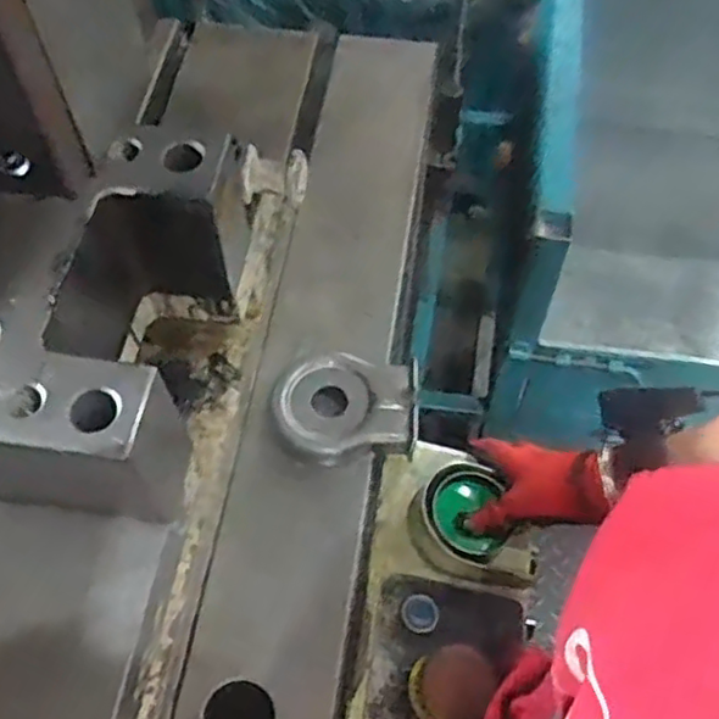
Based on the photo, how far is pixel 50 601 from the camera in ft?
1.56

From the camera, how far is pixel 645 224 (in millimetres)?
1417

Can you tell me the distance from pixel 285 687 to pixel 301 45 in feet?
2.17

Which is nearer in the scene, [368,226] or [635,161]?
[368,226]

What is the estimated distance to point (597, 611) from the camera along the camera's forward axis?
320mm

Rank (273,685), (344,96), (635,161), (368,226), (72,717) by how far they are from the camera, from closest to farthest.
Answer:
(72,717) < (273,685) < (344,96) < (368,226) < (635,161)

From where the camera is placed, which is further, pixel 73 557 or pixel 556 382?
pixel 556 382

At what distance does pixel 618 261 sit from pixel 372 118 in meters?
0.49

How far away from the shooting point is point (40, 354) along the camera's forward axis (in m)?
0.44

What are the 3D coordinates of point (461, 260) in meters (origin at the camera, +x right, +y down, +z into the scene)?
(0.269, -0.261, 2.120)

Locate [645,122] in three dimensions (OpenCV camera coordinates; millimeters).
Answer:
(465, -384, 1320)

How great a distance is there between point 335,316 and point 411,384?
12.6 cm

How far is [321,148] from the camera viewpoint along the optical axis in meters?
1.05

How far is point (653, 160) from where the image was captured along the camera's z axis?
134.7cm

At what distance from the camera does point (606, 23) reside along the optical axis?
1.39 metres

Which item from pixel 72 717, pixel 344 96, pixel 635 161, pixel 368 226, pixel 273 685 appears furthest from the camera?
pixel 635 161

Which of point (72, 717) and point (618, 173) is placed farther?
point (618, 173)

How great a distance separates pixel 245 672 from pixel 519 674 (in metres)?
0.21

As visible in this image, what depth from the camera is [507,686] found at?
49.9 centimetres

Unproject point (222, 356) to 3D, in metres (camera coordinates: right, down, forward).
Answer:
(-0.116, -0.002, 0.671)

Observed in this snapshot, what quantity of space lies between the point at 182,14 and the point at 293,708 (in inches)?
65.84

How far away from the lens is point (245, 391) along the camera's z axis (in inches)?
26.17

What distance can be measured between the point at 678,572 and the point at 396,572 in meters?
0.36
